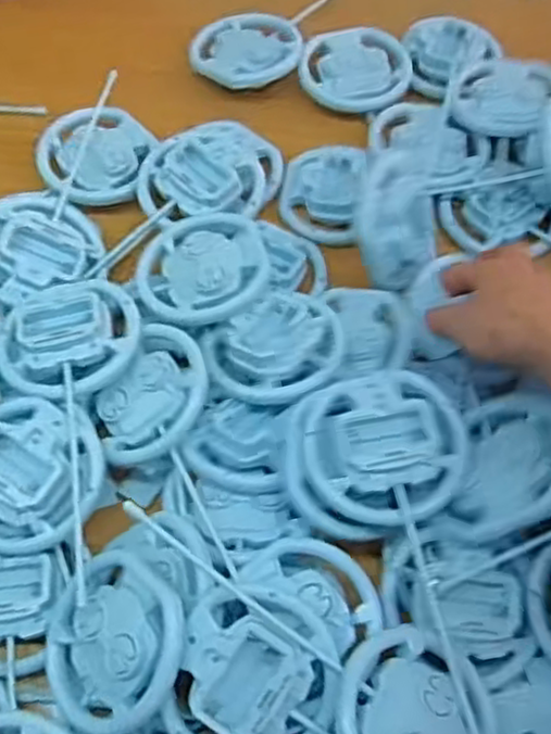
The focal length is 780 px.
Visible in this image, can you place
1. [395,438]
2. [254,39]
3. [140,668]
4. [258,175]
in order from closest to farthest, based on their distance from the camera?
[140,668] → [395,438] → [258,175] → [254,39]

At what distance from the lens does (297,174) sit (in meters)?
0.702

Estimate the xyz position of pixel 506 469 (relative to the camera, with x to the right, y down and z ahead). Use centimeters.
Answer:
(14.7, 6.5, 49.6)

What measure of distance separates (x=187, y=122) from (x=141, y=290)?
0.267m

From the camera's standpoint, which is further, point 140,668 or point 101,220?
point 101,220

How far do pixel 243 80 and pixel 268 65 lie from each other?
0.030 metres

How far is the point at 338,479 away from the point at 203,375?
0.119 meters

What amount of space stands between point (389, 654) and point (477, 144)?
1.537ft

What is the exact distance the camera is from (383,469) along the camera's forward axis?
1.596 ft

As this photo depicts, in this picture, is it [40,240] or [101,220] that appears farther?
[101,220]

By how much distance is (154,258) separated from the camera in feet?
2.030

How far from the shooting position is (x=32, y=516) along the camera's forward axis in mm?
501

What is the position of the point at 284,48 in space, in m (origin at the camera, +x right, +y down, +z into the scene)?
(0.008, -0.303, 0.771)

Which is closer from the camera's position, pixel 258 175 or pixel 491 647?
pixel 491 647

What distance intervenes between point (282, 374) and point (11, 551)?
21.8cm

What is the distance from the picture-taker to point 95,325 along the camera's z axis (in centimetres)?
55.4

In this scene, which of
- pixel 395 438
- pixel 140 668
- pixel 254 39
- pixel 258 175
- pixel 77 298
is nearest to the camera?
pixel 140 668

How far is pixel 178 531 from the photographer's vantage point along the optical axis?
1.615 ft

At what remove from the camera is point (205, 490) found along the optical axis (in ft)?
1.743

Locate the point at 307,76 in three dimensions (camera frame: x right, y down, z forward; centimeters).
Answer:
(3.0, -27.4, 76.1)

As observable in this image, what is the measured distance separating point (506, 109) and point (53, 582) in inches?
21.95

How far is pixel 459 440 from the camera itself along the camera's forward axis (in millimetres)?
510

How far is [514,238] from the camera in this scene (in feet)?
2.250
